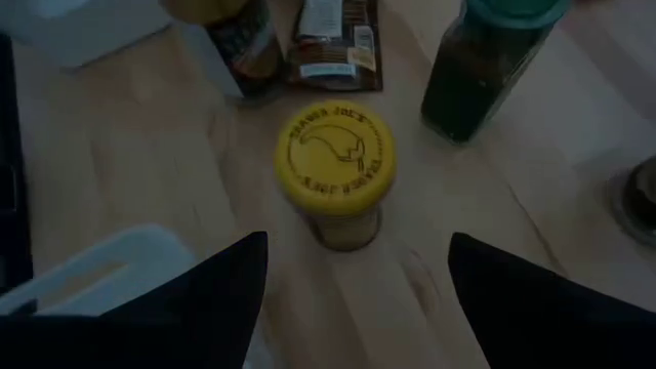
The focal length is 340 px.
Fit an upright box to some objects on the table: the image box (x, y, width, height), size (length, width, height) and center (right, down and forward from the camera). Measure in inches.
yellow lid jar: [275, 100, 121, 151]; [1.8, 1.7, 4.4]; [0.3, 0.3, 7.1] in

